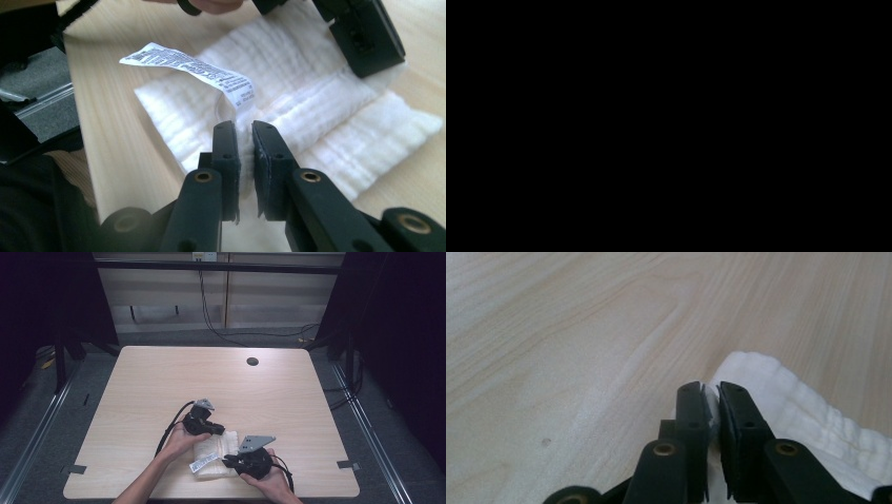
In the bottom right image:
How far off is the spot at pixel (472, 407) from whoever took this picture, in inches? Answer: I'd estimate 4 inches.
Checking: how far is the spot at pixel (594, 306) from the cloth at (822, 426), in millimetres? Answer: Best guess: 125 millimetres.
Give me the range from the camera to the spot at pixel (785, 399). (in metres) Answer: 0.12 metres, roughly.
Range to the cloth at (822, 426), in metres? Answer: 0.12 metres or so.
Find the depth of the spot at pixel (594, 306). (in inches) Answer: 6 inches.
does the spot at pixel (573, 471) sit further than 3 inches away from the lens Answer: yes
